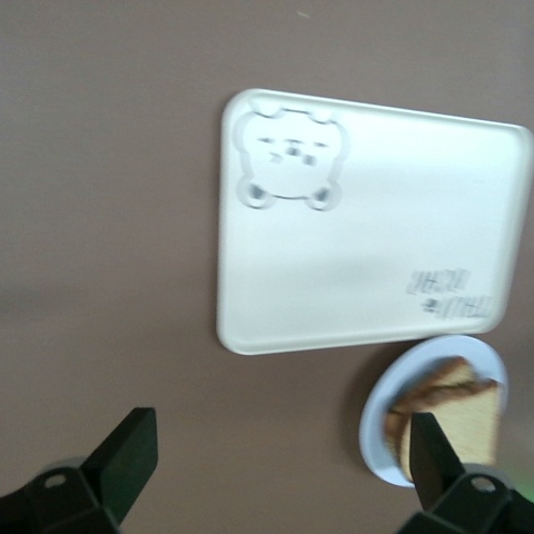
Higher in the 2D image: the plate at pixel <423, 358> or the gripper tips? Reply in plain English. The plate at pixel <423, 358> is higher in the 2D image.
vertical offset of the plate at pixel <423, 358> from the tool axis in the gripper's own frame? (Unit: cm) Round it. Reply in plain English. The gripper should go 8 centimeters down.
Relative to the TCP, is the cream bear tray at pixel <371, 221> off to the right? Yes.
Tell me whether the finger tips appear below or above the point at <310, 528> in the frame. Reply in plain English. The finger tips appear above the point at <310, 528> in the frame.
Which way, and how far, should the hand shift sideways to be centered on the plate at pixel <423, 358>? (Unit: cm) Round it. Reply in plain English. My estimate is 15 centimeters right.
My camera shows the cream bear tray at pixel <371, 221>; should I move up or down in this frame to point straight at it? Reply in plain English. I'd say up.
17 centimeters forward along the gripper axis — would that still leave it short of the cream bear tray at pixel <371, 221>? Yes.
